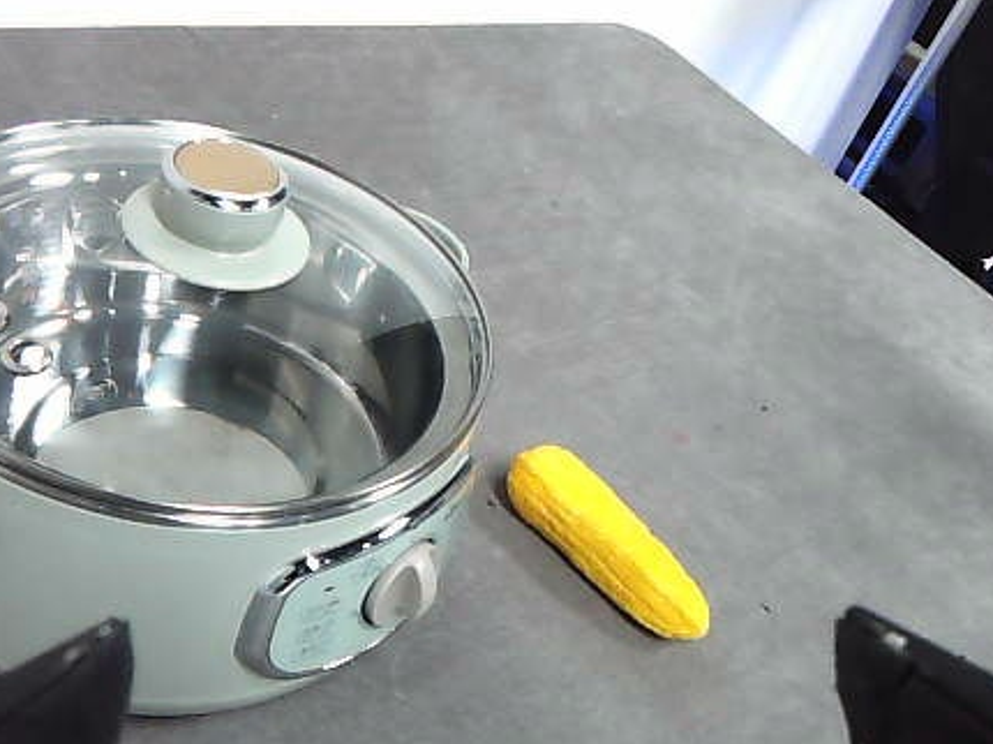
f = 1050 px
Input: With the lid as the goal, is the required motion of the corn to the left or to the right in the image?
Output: Left
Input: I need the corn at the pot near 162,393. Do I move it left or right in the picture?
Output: Left
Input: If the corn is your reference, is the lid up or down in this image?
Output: Up
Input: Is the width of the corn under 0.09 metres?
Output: Yes
